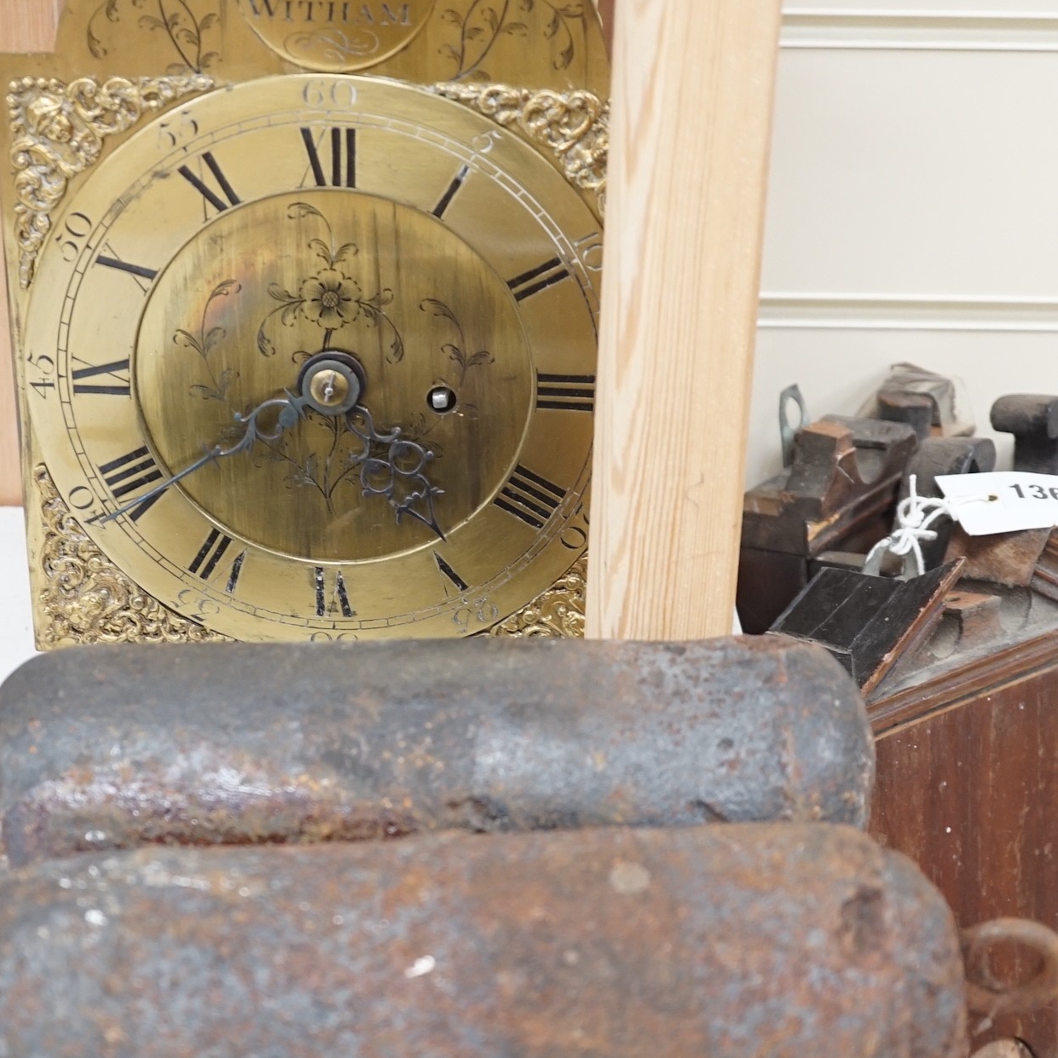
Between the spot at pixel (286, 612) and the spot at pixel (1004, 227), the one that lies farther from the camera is the spot at pixel (1004, 227).
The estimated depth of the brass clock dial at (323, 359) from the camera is 109.3 cm.
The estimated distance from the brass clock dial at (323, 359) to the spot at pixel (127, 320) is 8.9 cm.
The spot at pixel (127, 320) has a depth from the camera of 108.8 cm.
